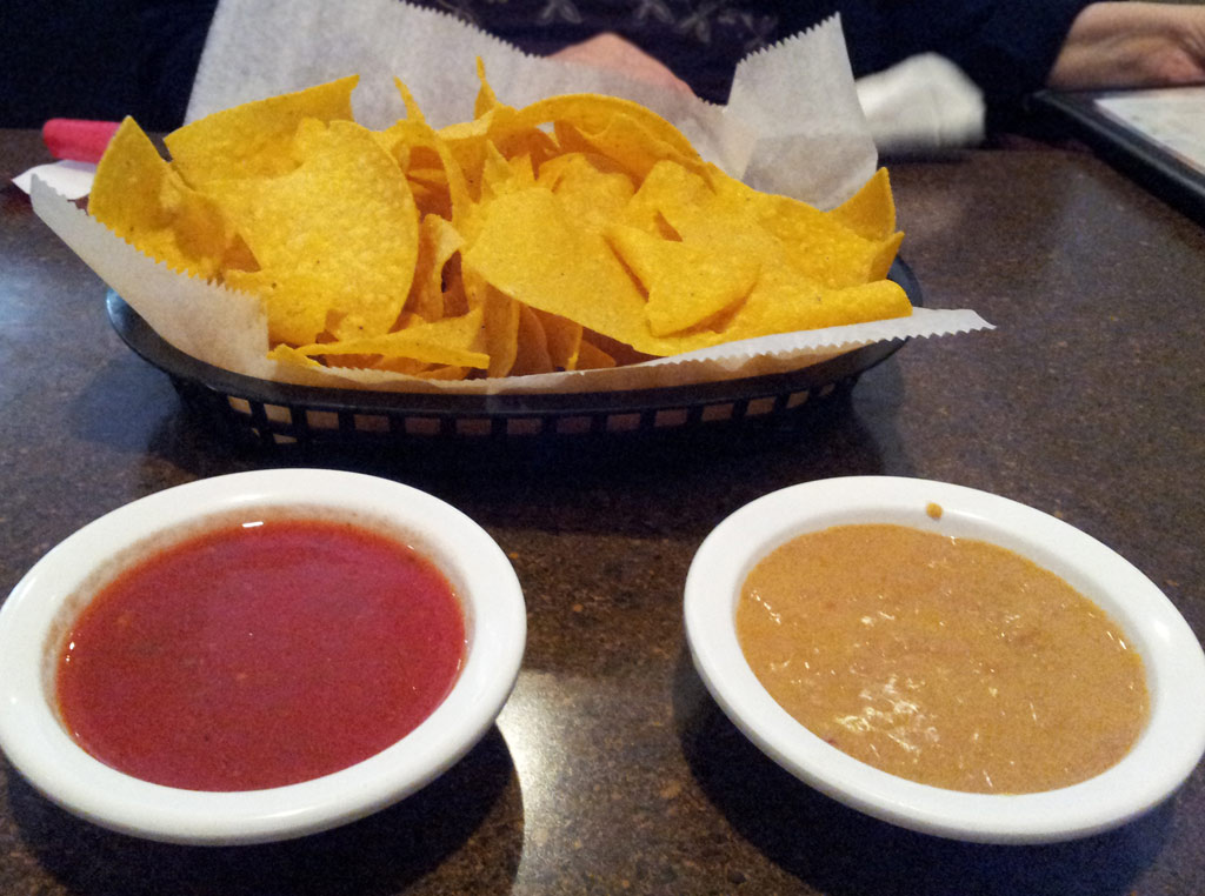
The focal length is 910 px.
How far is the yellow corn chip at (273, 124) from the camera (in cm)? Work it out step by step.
Edges: (171, 163), (352, 116)
Real size: about 7.4 cm
Size in the image = sqrt((352 - 171)^2 + (163 - 116)^2) = 187 px
Depth = focal length * real size / size in the image = 910 * 7.4 / 187 = 36.0 cm
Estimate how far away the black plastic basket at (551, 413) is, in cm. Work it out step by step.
Edges: (106, 317), (889, 358)
Real size: about 25.8 cm
Size in the image = sqrt((889 - 106)^2 + (358 - 317)^2) = 784 px
Depth = focal length * real size / size in the image = 910 * 25.8 / 784 = 29.9 cm
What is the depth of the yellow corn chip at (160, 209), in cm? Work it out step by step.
Edges: (102, 157), (218, 279)
Real size: about 6.0 cm
Size in the image = sqrt((218 - 102)^2 + (279 - 157)^2) = 168 px
Depth = focal length * real size / size in the image = 910 * 6.0 / 168 = 32.5 cm
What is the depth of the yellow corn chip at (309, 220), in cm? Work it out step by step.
Edges: (311, 130), (380, 334)
Real size: about 7.6 cm
Size in the image = sqrt((380 - 311)^2 + (334 - 130)^2) = 215 px
Depth = focal length * real size / size in the image = 910 * 7.6 / 215 = 32.2 cm
